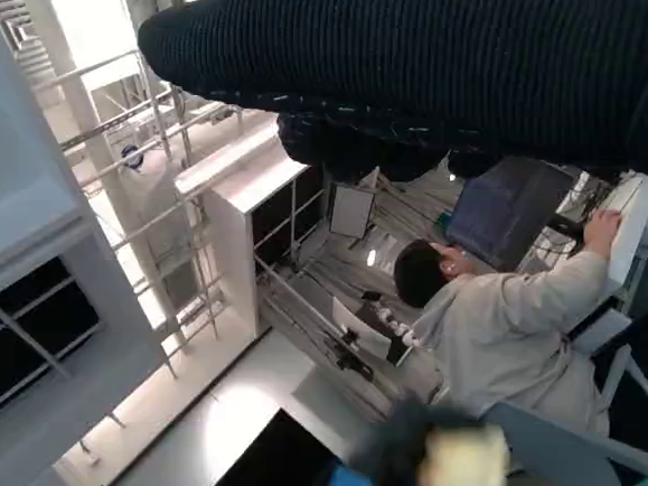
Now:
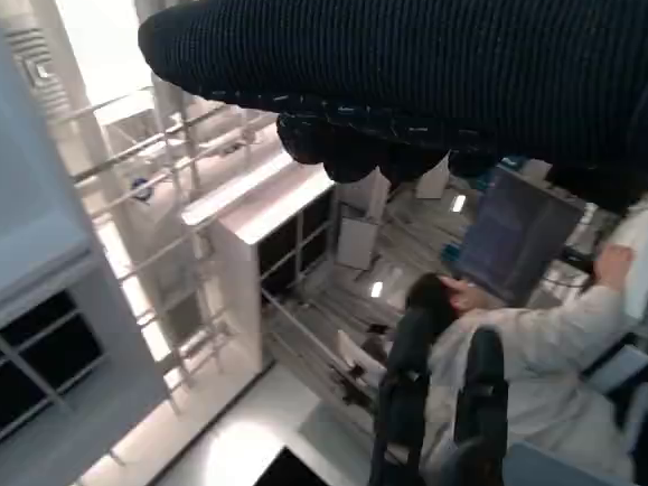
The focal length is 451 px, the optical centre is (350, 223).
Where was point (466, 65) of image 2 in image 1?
on the gripper
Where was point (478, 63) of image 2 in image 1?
on the gripper
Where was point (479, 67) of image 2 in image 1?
on the gripper
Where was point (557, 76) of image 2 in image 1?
on the gripper
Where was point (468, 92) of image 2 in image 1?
on the gripper
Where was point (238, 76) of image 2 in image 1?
on the gripper
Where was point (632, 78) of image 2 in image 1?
on the gripper
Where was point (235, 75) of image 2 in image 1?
on the gripper
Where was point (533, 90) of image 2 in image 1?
on the gripper
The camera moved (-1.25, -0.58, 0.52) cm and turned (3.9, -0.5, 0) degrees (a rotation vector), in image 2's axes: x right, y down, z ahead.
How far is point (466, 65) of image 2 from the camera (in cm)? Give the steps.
Same point in image 1: it moves with the camera, so can't triangulate
Depth ≈ 5.8 cm
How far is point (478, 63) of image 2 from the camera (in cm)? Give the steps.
Same point in image 1: it moves with the camera, so can't triangulate
Depth ≈ 5.7 cm
